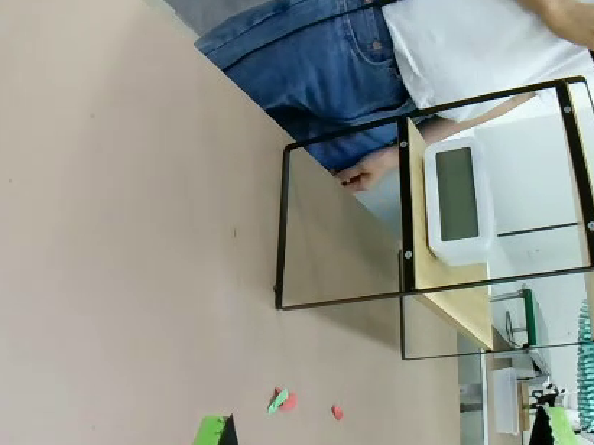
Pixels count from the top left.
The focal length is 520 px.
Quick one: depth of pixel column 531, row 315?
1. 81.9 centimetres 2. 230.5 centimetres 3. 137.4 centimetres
2
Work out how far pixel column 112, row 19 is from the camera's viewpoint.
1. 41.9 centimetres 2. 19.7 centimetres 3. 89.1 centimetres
1
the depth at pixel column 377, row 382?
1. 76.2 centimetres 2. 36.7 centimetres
1
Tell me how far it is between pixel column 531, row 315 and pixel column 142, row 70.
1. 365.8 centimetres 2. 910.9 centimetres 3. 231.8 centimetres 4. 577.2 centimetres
3
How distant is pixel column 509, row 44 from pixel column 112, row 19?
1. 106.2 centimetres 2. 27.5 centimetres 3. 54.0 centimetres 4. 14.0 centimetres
3
